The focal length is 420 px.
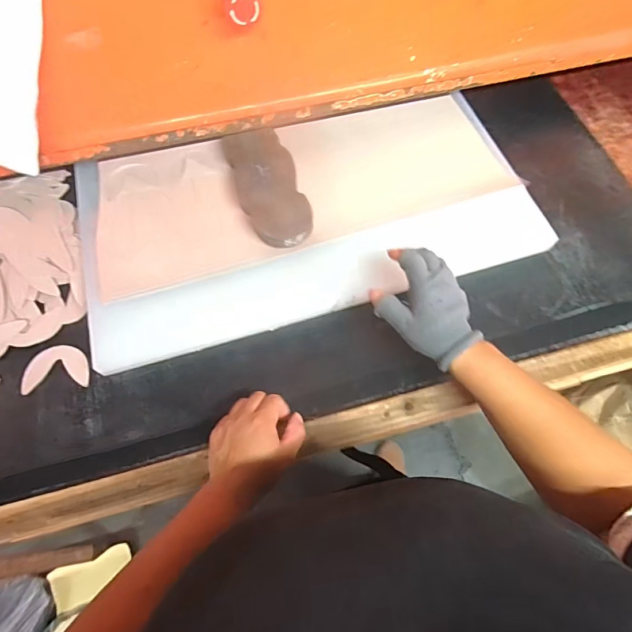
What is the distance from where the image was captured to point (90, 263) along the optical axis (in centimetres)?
52.6

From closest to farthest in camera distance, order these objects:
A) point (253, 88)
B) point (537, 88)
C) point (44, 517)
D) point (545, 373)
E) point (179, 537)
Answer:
point (179, 537)
point (44, 517)
point (545, 373)
point (253, 88)
point (537, 88)

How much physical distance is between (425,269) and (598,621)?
12.15 inches

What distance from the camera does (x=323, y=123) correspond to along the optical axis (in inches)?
24.95

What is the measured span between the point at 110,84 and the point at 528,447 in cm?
58.4

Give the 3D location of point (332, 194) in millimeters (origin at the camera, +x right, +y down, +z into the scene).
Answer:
(24, -179, 614)

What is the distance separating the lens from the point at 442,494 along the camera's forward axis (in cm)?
27.5

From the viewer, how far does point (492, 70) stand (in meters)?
0.59

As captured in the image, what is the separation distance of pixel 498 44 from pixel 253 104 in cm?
34.3

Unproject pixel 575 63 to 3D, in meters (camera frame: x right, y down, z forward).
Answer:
(0.385, -0.374, 0.616)

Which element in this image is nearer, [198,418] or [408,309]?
[408,309]

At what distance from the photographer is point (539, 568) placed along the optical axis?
20.5 cm

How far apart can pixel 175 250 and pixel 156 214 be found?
0.196 ft

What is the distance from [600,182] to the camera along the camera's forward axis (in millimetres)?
615

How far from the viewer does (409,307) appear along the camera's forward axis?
0.42 m

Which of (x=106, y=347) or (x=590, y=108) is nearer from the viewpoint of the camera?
(x=106, y=347)

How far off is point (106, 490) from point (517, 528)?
14.90 inches

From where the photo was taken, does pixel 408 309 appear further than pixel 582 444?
Yes

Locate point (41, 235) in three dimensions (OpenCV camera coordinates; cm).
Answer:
(-35.8, -10.6, 54.2)

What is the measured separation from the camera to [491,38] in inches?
21.85

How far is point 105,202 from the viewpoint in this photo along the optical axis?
55.2cm

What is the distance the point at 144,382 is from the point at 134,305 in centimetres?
9.6

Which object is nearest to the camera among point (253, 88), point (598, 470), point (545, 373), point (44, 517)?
point (598, 470)
